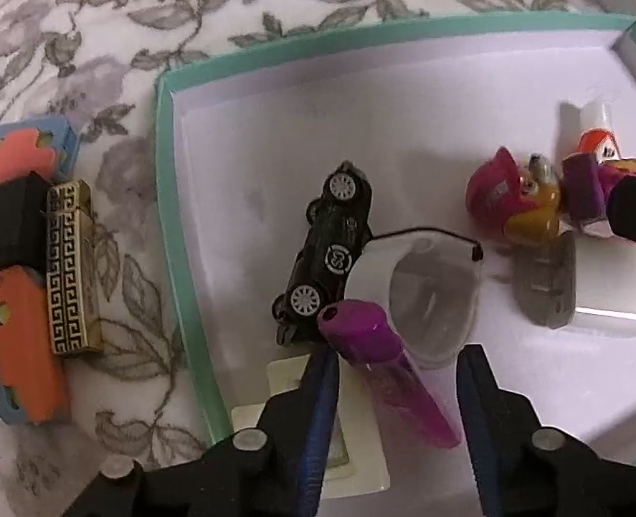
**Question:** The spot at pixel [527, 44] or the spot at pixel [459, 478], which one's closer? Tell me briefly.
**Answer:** I'd say the spot at pixel [459, 478].

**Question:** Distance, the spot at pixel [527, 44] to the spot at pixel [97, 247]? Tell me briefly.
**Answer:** About 26.0 cm.

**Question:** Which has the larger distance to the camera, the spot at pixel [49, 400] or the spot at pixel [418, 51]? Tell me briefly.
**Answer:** The spot at pixel [418, 51], by depth.

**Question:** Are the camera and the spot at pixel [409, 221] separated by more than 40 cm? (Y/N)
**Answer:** N

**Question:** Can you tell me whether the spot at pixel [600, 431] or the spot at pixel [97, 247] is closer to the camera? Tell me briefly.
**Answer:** The spot at pixel [600, 431] is the nearer one.

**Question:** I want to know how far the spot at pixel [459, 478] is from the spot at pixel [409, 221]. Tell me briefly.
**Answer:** 11.4 cm

